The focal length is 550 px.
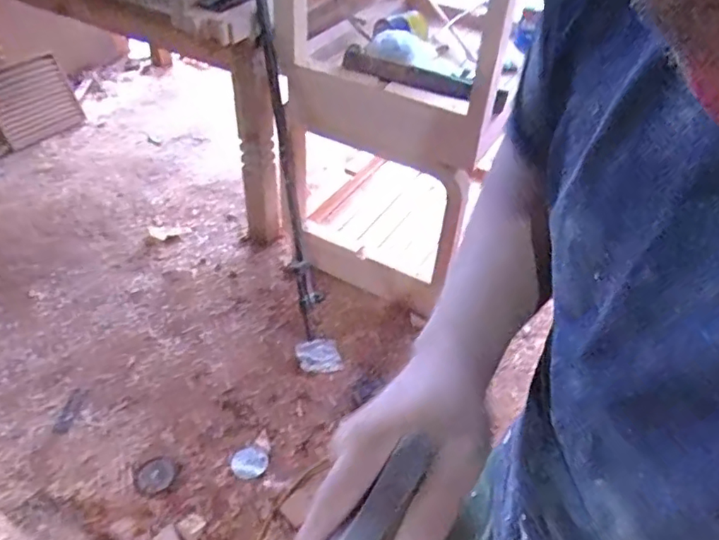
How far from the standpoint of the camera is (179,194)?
7.383ft

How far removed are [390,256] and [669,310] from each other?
5.408 ft

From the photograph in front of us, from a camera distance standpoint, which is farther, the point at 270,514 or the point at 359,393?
the point at 359,393

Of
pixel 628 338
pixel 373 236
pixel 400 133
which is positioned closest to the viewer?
pixel 628 338

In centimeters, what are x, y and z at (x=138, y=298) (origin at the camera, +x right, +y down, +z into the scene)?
(-71.9, 9.3, 180.1)

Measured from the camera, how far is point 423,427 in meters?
0.307

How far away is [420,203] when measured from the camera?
2.126 metres

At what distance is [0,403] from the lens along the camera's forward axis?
4.911 ft

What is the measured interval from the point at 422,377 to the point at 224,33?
4.449 ft

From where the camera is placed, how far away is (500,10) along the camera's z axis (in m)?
1.225

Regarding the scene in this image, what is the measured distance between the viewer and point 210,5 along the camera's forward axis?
62.24 inches

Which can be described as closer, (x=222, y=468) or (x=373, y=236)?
(x=222, y=468)

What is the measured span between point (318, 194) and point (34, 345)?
3.991 feet

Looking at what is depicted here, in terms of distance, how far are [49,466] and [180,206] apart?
1.108m

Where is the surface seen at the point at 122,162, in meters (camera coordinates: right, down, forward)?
(-1.037, -0.472, 2.428)

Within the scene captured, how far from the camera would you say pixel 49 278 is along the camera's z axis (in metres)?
1.850

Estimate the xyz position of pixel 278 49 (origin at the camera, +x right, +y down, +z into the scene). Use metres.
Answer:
(-0.216, -0.587, 1.480)

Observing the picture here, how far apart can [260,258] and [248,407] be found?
64.2 centimetres

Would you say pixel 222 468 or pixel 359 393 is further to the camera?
pixel 359 393

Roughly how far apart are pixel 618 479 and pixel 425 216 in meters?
1.805

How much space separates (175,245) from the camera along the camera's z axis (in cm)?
199.4

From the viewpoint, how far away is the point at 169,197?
222.1cm

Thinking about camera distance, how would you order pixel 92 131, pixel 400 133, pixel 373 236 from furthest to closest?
pixel 92 131 → pixel 373 236 → pixel 400 133
